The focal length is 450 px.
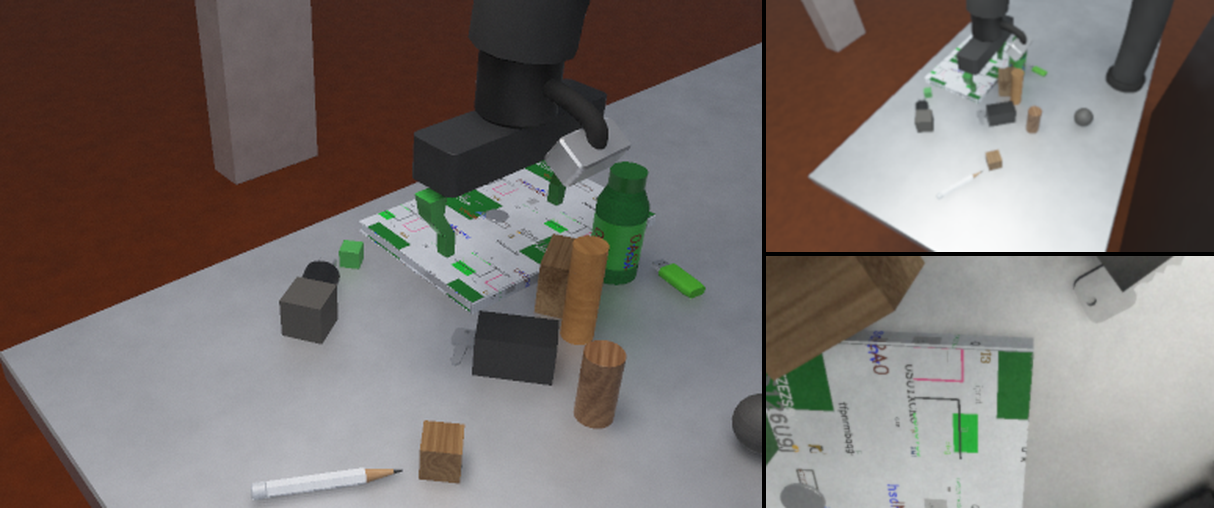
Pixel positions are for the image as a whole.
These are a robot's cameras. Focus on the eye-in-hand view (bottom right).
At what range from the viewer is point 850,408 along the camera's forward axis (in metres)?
0.193

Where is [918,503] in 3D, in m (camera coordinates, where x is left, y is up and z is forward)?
(0.035, -0.060, 0.219)

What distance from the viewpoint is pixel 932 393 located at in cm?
18.6

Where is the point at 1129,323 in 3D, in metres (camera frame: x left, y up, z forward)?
(-0.056, 0.023, 0.178)

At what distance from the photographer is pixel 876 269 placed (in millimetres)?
131

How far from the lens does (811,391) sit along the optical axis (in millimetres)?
189

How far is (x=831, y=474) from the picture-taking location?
0.698 feet

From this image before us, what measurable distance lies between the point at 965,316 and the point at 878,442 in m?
0.069

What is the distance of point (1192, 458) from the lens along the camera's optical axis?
210 millimetres

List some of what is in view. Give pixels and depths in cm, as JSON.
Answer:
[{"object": "block", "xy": [799, 284], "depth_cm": 12.7}, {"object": "key", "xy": [1109, 292], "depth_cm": 16.8}, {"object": "book", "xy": [855, 437], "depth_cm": 20.1}, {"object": "coin", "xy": [802, 499], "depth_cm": 21.9}]

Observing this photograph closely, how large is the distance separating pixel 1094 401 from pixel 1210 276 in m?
0.067

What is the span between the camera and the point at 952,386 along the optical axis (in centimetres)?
18.4

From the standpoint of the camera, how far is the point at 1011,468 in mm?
205
